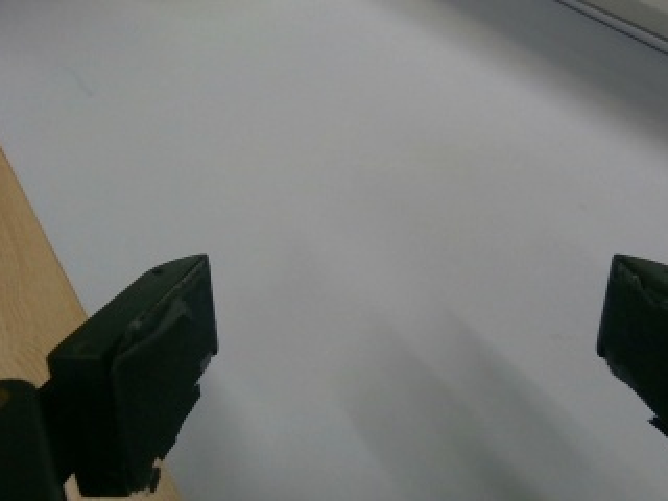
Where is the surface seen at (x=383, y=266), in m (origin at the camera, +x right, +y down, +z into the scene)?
(0.017, 0.005, 0.156)

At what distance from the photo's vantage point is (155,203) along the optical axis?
18.5 cm

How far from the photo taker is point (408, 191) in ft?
0.561

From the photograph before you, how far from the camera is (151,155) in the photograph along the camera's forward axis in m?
0.199

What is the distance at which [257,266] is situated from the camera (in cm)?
16.4

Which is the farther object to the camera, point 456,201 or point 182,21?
point 182,21

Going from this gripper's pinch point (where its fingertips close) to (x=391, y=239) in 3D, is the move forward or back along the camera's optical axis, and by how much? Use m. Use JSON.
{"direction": "forward", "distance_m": 0.050}

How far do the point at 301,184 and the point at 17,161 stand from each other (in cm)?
12.8

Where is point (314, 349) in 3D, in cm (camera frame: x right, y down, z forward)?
(-0.6, 3.1, 14.5)

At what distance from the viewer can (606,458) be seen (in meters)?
0.117

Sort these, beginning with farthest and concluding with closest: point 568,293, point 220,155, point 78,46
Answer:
point 78,46
point 220,155
point 568,293

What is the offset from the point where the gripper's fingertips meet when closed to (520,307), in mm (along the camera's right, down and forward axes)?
(43, 12, 30)

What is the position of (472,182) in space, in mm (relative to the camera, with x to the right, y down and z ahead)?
(53, -26, 169)

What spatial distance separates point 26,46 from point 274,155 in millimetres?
165

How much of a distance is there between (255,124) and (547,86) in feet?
0.419

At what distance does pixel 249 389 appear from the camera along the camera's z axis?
0.142 metres

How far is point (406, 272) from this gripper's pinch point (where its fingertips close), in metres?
0.043

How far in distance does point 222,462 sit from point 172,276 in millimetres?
73

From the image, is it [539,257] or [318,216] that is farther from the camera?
[318,216]

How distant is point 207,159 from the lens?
0.635 ft

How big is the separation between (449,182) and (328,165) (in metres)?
0.048

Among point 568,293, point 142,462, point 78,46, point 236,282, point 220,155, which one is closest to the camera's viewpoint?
point 142,462

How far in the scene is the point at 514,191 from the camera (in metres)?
0.164

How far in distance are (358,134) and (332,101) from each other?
24 mm

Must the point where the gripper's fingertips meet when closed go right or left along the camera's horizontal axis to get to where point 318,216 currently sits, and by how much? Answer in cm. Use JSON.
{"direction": "left", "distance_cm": 2.3}

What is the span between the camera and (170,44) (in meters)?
0.237

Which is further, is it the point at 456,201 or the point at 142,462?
the point at 456,201
